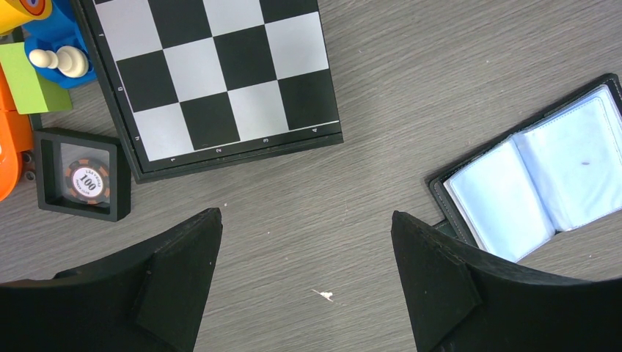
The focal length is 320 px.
the green block separation from fingertips:
235 millimetres
left/right shift for the orange toy at (16, 131):
left by 230 millimetres
end effector tip to the cased poker chip distance:
224 millimetres
lens-to-orange toy at (16, 131) distance:
249 millimetres
